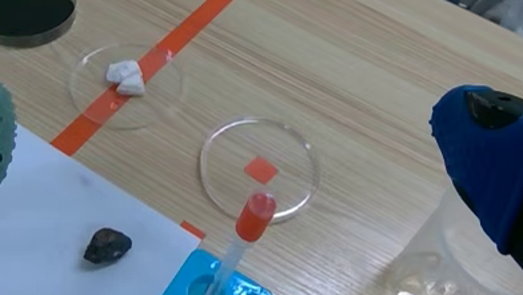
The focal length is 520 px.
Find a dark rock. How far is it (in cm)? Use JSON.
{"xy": [110, 244], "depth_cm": 32.3}
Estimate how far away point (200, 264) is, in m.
0.269
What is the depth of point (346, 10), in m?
0.541
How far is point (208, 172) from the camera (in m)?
0.389
